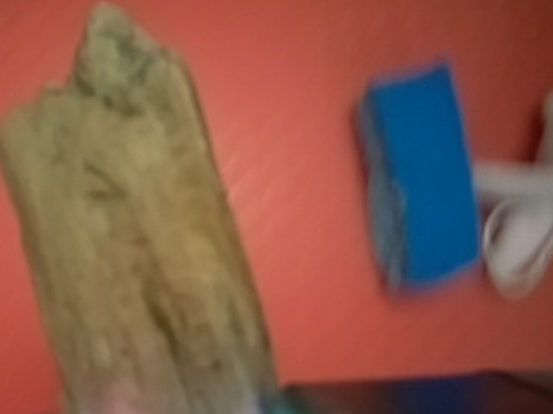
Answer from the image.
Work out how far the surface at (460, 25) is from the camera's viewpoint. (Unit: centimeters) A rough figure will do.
21 centimeters.
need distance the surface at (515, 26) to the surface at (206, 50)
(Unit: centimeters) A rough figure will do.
11 centimeters.
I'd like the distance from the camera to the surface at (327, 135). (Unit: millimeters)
199 millimeters.
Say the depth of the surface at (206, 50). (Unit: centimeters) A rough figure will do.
20 centimeters.
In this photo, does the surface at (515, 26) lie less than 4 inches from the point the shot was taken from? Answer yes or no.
No.
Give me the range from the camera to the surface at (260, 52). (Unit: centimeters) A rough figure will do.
20 centimeters.
